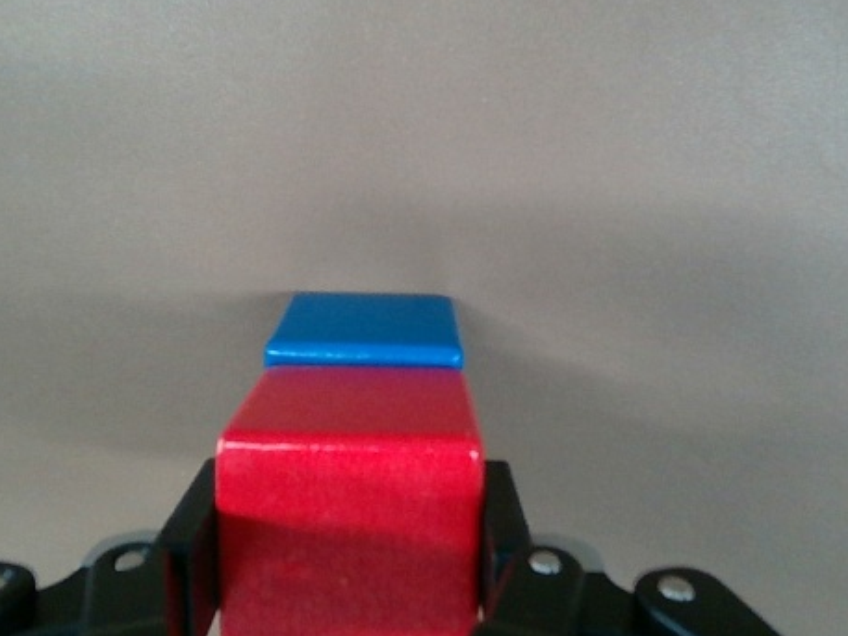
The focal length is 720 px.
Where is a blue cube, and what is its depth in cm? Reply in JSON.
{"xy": [368, 329], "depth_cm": 19.4}
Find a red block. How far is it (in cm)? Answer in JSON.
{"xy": [347, 525], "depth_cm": 13.9}
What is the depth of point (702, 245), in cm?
22.2
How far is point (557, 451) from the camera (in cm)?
23.6
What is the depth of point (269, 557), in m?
0.139
